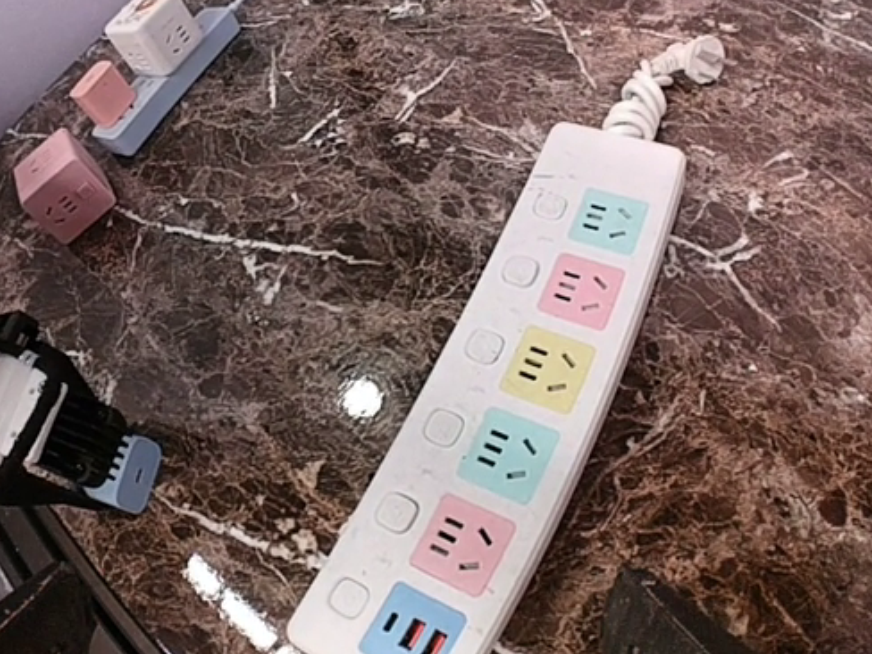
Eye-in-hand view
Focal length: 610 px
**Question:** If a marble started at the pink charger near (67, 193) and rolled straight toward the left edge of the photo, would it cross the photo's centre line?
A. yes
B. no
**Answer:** B

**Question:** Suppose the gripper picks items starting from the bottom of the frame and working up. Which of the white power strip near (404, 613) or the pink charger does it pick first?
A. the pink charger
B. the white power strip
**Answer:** B

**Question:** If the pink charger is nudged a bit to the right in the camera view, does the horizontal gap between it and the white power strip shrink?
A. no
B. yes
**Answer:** B

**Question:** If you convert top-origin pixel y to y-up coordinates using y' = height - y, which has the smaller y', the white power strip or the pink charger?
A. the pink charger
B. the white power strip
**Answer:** B

